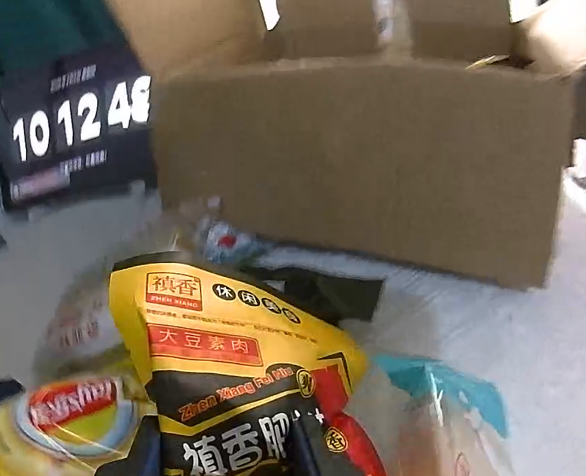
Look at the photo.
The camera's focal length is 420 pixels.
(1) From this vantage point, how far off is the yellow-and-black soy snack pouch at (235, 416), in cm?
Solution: Roughly 10.6 cm.
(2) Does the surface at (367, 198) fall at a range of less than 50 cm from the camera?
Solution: Yes
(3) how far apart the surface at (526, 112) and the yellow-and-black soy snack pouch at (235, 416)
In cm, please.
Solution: Approximately 20.1 cm.
